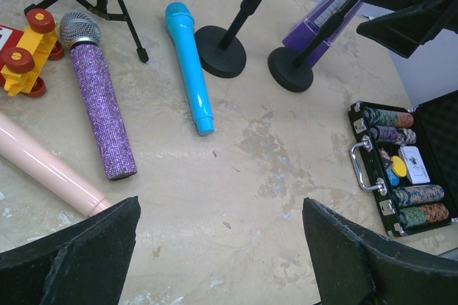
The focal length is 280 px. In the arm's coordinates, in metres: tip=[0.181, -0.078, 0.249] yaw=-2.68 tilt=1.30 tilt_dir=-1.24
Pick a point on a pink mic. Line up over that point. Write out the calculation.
Pink mic: pixel (22, 155)
Spot straight below the gripper: (141, 248)
Gap right in the picture ≈ -0.142 m
Gap up in the picture ≈ 0.084 m
Picture right, in the arm's axes = (cos(yaw), sin(yaw)) = (cos(-2.68), sin(-2.68)) = (-0.895, -0.445)
Picture up, in the arm's axes = (-sin(yaw), cos(yaw)) = (0.445, -0.895)
Move = gap right · picture right + gap up · picture up = -0.142 · (-0.895, -0.445) + 0.084 · (0.445, -0.895) = (0.164, -0.012) m
New position = tip + move = (0.181, -0.078) + (0.164, -0.012) = (0.345, -0.090) m
Distance to move = √(0.164² + (-0.012)²) = 0.164 m
Lined up before moving (within 0.02 m)? 0.164 ≥ 0.02, so no
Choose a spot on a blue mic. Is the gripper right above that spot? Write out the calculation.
Blue mic: pixel (190, 77)
Spot straight below the gripper: (141, 248)
Gap right in the picture ≈ 0.033 m
Gap up in the picture ≈ 0.257 m
Picture right, in the arm's axes = (cos(yaw), sin(yaw)) = (cos(-2.68), sin(-2.68)) = (-0.895, -0.445)
Picture up, in the arm's axes = (-sin(yaw), cos(yaw)) = (0.445, -0.895)
Move = gap right · picture right + gap up · picture up = 0.033 · (-0.895, -0.445) + 0.257 · (0.445, -0.895) = (0.085, -0.245) m
New position = tip + move = (0.181, -0.078) + (0.085, -0.245) = (0.266, -0.323) m
Distance to move = √(0.085² + (-0.245)²) = 0.259 m
Lined up (within 0.02 m)? 0.259 ≥ 0.02, so no
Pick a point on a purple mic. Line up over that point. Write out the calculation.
Purple mic: pixel (103, 122)
Spot straight below the gripper: (141, 248)
Gap right in the picture ≈ -0.074 m
Gap up in the picture ≈ 0.142 m
Picture right, in the arm's axes = (cos(yaw), sin(yaw)) = (cos(-2.68), sin(-2.68)) = (-0.895, -0.445)
Picture up, in the arm's axes = (-sin(yaw), cos(yaw)) = (0.445, -0.895)
Move = gap right · picture right + gap up · picture up = -0.074 · (-0.895, -0.445) + 0.142 · (0.445, -0.895) = (0.129, -0.094) m
New position = tip + move = (0.181, -0.078) + (0.129, -0.094) = (0.310, -0.172) m
Distance to move = √(0.129² + (-0.094)²) = 0.160 m
Lined up before moving (within 0.02 m)? 0.160 ≥ 0.02, so no
